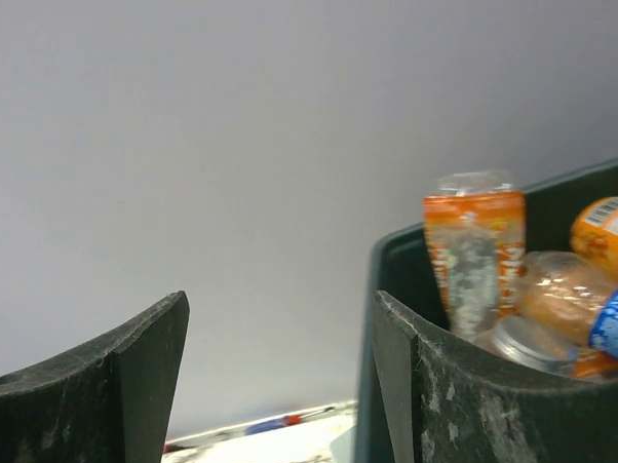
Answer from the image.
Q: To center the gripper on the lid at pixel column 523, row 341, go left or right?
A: Right
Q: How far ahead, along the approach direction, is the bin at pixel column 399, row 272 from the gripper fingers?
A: Roughly 168 mm
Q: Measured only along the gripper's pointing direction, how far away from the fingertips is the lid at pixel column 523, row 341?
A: Roughly 47 mm
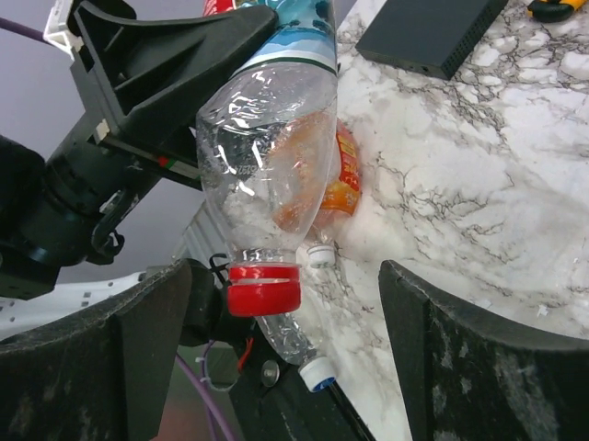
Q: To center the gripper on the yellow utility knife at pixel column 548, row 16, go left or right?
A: Right
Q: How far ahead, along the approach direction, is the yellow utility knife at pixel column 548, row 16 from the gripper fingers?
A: Roughly 280 mm
